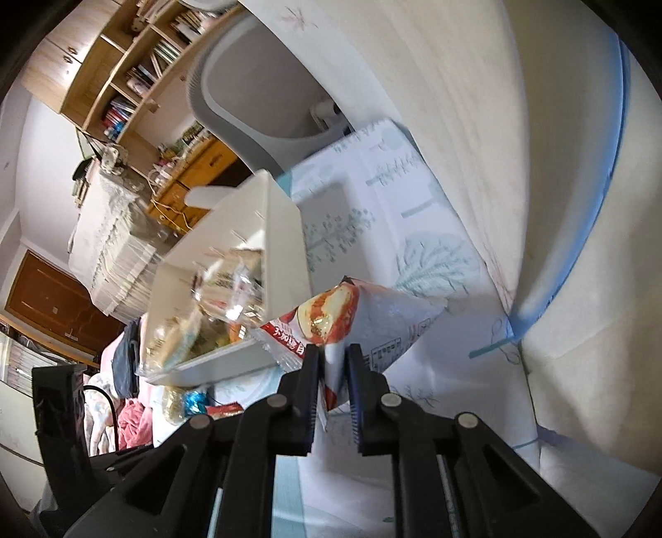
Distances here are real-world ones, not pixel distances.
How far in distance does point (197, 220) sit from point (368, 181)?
1.312 meters

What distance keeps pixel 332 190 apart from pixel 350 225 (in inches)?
3.37

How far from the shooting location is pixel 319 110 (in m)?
0.493

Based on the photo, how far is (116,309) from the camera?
1.764m

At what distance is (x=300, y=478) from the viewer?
20.9cm

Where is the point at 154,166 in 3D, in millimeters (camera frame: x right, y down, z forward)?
(-1183, -784, 1243)

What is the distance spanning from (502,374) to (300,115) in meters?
0.611

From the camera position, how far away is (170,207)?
1.176m

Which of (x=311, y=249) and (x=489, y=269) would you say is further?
(x=311, y=249)

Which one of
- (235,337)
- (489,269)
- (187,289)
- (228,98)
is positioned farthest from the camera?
(187,289)

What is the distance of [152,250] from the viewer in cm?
130.7

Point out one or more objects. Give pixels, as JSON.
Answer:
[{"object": "red-and-white snack bag", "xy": [364, 331]}]

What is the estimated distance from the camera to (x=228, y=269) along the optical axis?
0.347m

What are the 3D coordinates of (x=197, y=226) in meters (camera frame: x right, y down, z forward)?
(-0.219, -0.096, 0.364)

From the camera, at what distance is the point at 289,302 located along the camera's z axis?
0.760ft

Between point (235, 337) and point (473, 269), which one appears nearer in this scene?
point (473, 269)

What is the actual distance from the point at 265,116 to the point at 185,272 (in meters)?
0.349

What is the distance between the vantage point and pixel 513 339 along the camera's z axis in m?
0.166
